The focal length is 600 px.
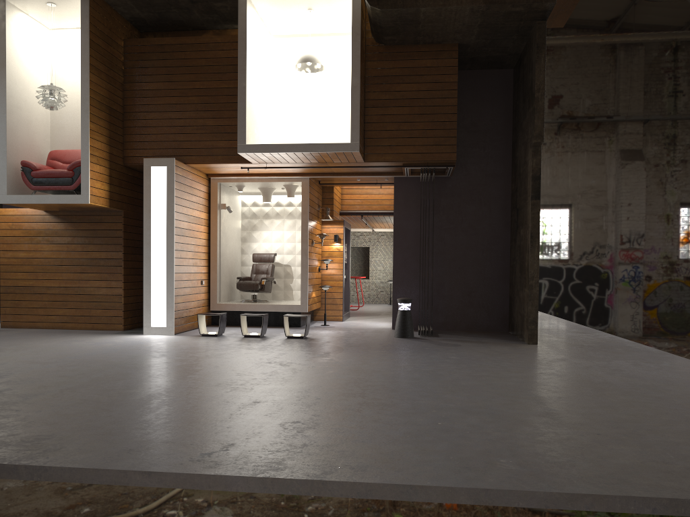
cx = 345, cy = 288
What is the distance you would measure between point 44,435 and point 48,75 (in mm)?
9232

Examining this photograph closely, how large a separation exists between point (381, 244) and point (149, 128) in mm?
11547

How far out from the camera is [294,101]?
37.2 ft

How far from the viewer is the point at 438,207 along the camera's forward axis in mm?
11705

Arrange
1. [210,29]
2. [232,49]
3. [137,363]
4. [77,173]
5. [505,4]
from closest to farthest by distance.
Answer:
[137,363] < [505,4] < [77,173] < [232,49] < [210,29]

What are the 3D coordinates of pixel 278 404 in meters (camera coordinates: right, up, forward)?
(-0.57, -1.00, 5.13)

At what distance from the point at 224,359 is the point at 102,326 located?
4.54 metres

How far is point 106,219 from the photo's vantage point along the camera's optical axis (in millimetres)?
11026

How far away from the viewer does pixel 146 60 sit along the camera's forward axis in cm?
1088

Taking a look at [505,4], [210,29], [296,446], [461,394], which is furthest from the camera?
[210,29]

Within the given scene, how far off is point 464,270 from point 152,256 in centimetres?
584

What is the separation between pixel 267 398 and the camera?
5364mm

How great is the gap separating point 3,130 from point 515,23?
337 inches

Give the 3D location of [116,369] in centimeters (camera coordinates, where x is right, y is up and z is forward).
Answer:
(-260, -93, 681)

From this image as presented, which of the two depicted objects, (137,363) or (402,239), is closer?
(137,363)

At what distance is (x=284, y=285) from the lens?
13.7 m

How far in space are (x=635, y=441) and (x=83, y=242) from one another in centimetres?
997

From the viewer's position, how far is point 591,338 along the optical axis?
10.6 meters

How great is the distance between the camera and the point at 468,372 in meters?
6.88

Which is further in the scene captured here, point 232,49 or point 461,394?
point 232,49

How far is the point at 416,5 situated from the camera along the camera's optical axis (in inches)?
349

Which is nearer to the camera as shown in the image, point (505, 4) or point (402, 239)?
point (505, 4)

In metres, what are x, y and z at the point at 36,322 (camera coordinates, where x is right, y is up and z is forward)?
(-5.82, -0.65, 11.25)
